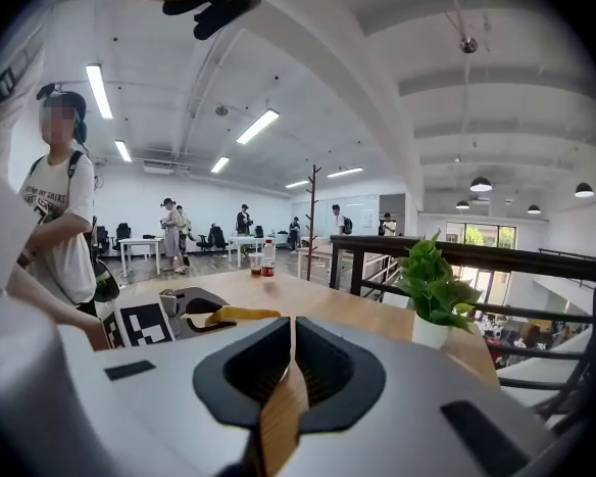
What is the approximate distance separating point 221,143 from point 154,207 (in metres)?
3.055

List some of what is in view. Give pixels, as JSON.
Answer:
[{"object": "person", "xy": [58, 217]}]

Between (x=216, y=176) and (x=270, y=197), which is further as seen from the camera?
(x=270, y=197)

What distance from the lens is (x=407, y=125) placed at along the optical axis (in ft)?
8.999

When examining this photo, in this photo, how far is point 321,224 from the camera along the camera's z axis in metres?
6.432

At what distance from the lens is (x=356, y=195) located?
18.088 feet

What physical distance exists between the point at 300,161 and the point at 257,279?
5.559m

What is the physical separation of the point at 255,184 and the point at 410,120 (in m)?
5.701

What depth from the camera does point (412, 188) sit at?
3.325 metres

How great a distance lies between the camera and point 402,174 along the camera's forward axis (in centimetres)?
251.4

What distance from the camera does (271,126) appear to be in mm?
3369

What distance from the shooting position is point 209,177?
4.871m

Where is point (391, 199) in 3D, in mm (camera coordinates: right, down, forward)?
(3171, -1325, 4728)

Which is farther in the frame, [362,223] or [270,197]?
[270,197]

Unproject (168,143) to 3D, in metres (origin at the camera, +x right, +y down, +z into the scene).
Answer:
(-3.559, -2.676, 3.108)

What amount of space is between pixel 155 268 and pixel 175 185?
9.865ft

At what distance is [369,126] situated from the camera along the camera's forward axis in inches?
51.44

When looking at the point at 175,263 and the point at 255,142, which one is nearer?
the point at 175,263
